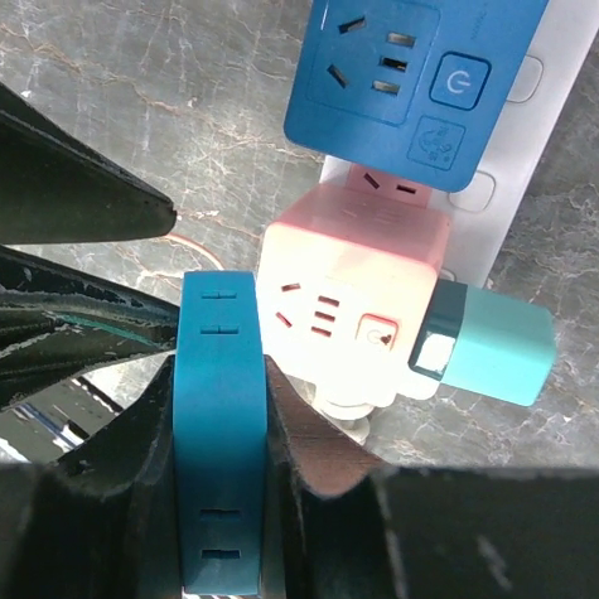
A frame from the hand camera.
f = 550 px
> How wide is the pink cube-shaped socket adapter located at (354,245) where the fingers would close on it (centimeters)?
Close to 5.8 cm.
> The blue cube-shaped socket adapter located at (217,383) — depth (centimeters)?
I'd estimate 9.6 cm.
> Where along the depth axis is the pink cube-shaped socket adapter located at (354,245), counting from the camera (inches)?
I'd estimate 7.0 in.
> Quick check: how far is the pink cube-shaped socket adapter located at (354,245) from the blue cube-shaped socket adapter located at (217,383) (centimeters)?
Roughly 10.0 cm.
